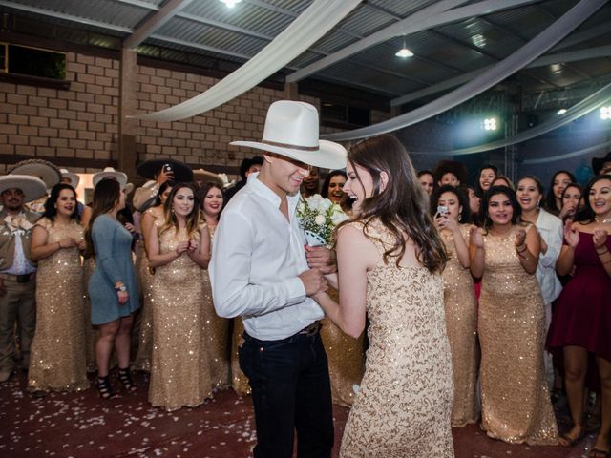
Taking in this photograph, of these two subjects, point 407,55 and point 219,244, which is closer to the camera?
point 219,244

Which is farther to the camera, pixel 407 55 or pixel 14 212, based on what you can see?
pixel 407 55

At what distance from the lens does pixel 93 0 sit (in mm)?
7406

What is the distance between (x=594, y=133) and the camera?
1585 centimetres

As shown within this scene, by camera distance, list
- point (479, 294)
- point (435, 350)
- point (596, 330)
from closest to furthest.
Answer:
point (435, 350) < point (596, 330) < point (479, 294)

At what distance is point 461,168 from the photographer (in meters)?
4.78

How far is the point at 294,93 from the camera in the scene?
11117 millimetres

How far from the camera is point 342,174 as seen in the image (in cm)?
469

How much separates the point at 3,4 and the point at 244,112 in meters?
4.54

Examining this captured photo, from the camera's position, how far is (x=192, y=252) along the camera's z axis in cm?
369

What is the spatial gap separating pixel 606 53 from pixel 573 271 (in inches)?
288

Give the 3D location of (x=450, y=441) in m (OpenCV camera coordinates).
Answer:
(0.48, 0.70, 1.69)

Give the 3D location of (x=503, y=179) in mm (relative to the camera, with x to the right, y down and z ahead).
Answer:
(1564, -388, 4020)

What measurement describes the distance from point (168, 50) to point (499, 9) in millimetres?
5877

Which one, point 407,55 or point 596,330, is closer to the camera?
point 596,330

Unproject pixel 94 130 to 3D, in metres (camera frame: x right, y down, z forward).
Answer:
(-3.62, -1.70, 8.75)

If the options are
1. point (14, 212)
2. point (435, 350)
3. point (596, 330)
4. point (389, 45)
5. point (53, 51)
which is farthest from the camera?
point (389, 45)

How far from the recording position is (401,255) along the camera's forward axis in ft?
5.13

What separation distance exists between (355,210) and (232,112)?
9125 mm

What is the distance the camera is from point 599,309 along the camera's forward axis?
3.06m

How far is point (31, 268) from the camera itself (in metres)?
4.39

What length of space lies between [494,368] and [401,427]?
1997 mm

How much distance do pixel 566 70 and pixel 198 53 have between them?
914 cm
